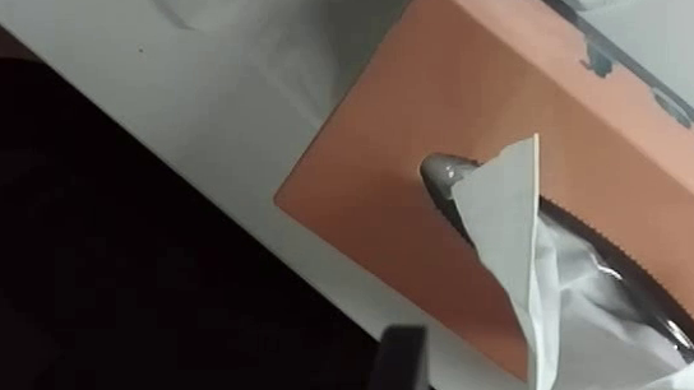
1. Is it the surface at <274, 51> or the surface at <412, 9> that's farther from the camera?
surface at <274, 51>
2. is the white napkin at <581, 361> further away than 15 centimetres from cam
True or false?
True.
3. Quick one: depth of the surface at <449, 143>? [centimeters] Leave out the unit.
36.2
4. What is the direct line distance between the white napkin at <581, 361> and the surface at <250, 309>? [centimeters] Leave out the unit.
43.3
5. The surface at <412, 9> from the surface at <413, 110>, distance? [centimeters] Leave out the unit.
3.8
6. From where this photo was taken, how far away is the surface at <250, 309>? [centimeters] Leave out the unit.
71.5
